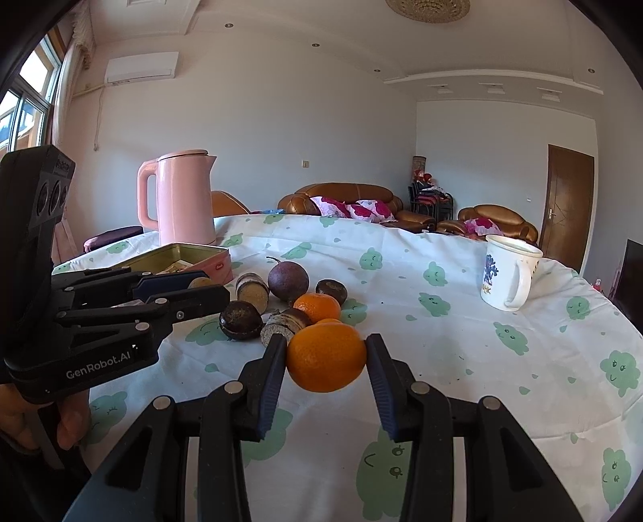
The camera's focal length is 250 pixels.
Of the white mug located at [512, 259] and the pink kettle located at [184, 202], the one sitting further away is the pink kettle.
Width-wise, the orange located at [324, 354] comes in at 3.8cm.
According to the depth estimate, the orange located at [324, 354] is 10.6cm from the camera.
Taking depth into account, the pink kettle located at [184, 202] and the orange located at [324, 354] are 49.3cm apart.
